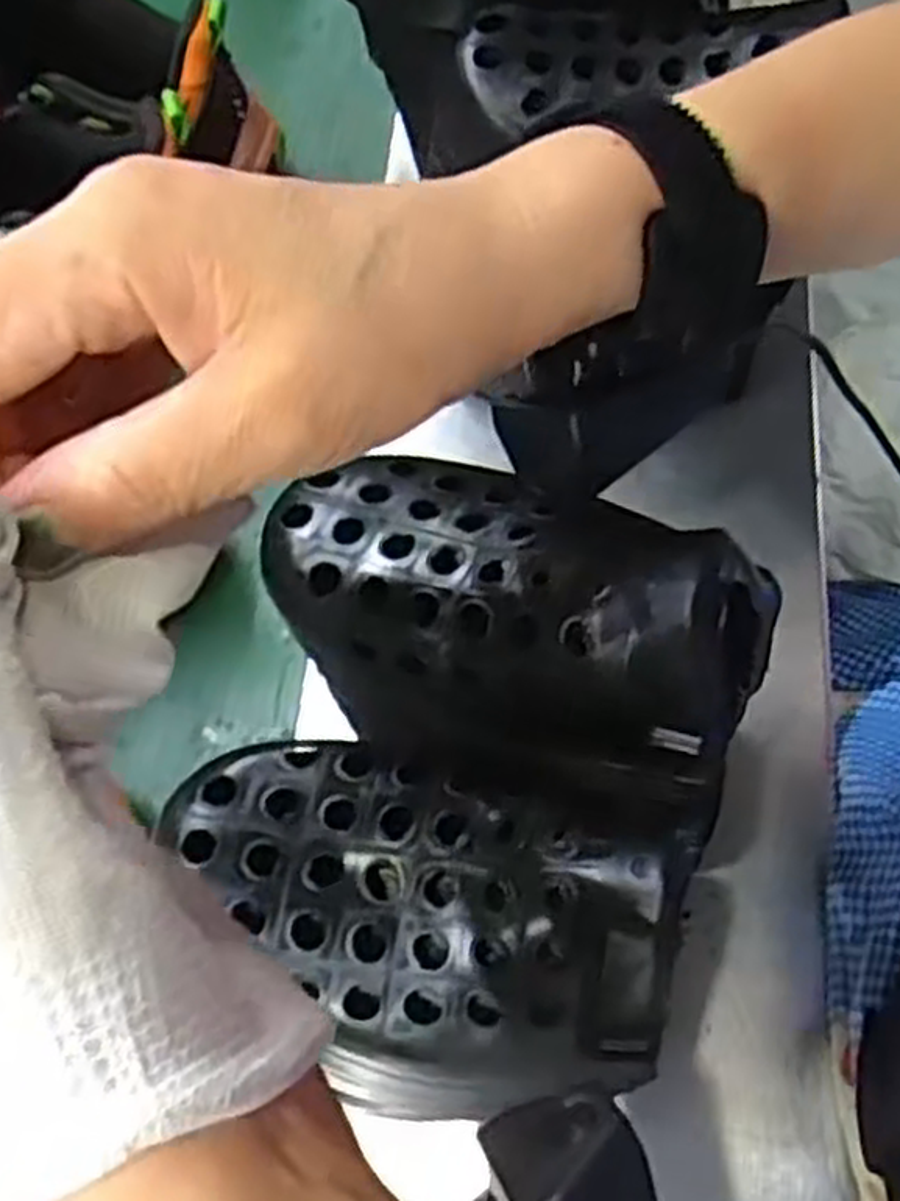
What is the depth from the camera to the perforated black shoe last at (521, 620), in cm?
29.7
